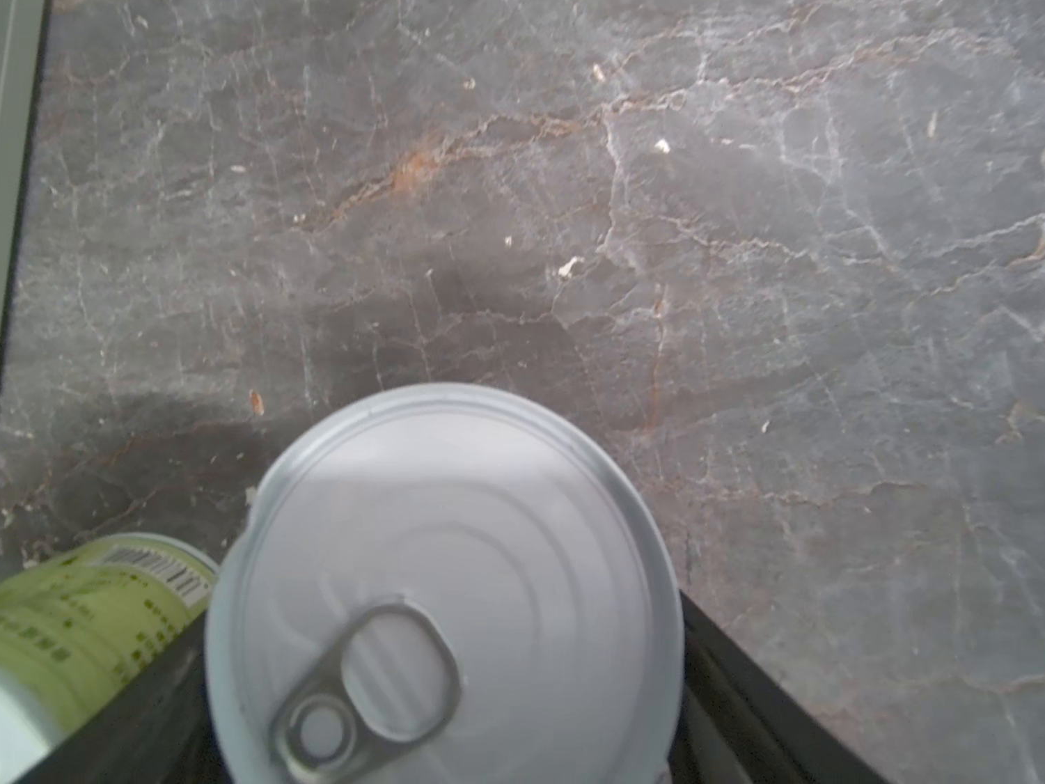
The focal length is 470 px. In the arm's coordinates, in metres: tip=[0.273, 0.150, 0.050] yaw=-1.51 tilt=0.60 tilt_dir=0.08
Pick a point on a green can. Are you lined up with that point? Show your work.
Green can: at (70, 622)
Where the gripper would land if lowered vertically: (450, 555)
Gap right in the picture ≈ -0.072 m
Gap up in the picture ≈ 0.000 m
Picture right, in the arm's axes = (cos(yaw), sin(yaw)) = (cos(-1.51), sin(-1.51)) = (0.061, -0.998)
Picture up, in the arm's axes = (-sin(yaw), cos(yaw)) = (0.998, 0.061)
Move = gap right × picture right + gap up × picture up = -0.072 × (0.061, -0.998) + 0.000 × (0.998, 0.061) = (-0.004, 0.072) m
New position = tip + move = (0.273, 0.150) + (-0.004, 0.072) = (0.269, 0.222) m
Distance to move = √((-0.004)² + 0.072²) = 0.072 m
Lined up (within 0.02 m)? 0.072 ≥ 0.02, so no
